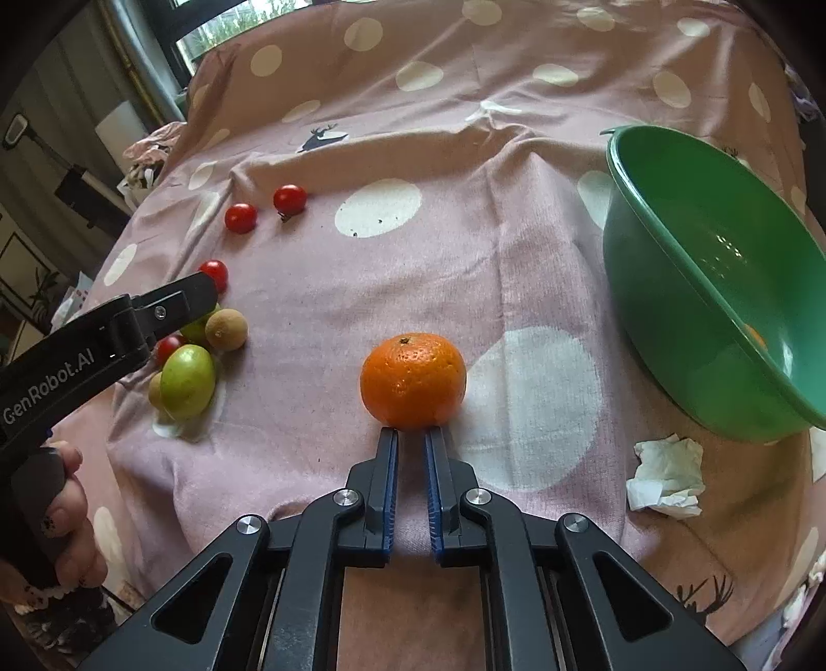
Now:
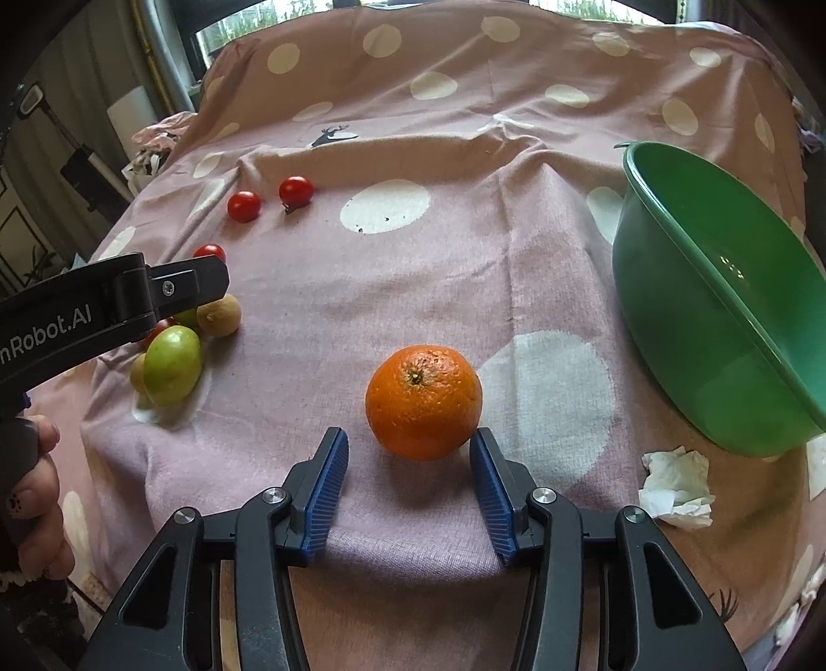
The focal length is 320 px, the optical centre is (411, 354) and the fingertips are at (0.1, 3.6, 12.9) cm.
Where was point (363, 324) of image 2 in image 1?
[362, 329]
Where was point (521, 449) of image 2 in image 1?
[513, 442]
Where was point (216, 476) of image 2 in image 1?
[235, 483]
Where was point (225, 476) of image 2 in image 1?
[244, 483]
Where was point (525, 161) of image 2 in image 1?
[512, 151]
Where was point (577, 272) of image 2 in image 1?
[565, 267]
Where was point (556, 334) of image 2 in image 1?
[545, 330]
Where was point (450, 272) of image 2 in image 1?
[443, 272]
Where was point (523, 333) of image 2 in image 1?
[513, 329]
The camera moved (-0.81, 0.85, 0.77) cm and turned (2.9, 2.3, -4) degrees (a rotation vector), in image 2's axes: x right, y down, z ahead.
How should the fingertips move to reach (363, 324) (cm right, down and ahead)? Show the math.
In image 1: (362, 329)
Lens distortion: small
Without the rotation = (362, 329) rotated by (-2.9, -2.3, 4) degrees = (350, 341)
Shift in y = 341 - 324 = 17 px
Pixels from centre = 341 - 354 = -13 px
Depth = (focal length * move down - pixels from centre * move ahead) / shift = (320 * 0.85 - (-13) * 0.77) / 17 = (272 - (-10.01)) / 17 = 282.01 / 17 = 16.6 cm
Right of the camera = (x - centre x) * depth / focal length = (363 - 411) * 16.6 / 320 = -2.5 cm
Down from the camera = (y - centre y) * depth / focal length = (324 - 354) * 16.6 / 320 = -1.6 cm
Offset = (right, down, depth) - fingertips = (-2.5, -1.6, 16.6) - (0.1, 3.6, 12.9) = (-2.6, -5.2, 3.7) cm
Between the fingers? no
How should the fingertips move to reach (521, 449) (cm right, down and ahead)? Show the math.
In image 1: (513, 442)
Lens distortion: too large to triangulate
Estimated depth ~ 10.9 cm
Right of the camera ~ 4.0 cm
Down from the camera ~ 3.5 cm
Offset = (right, down, depth) - fingertips = (4.0, 3.5, 10.9) - (0.1, 3.6, 12.9) = (3.9, -0.1, -2.0) cm
Between the fingers? maybe
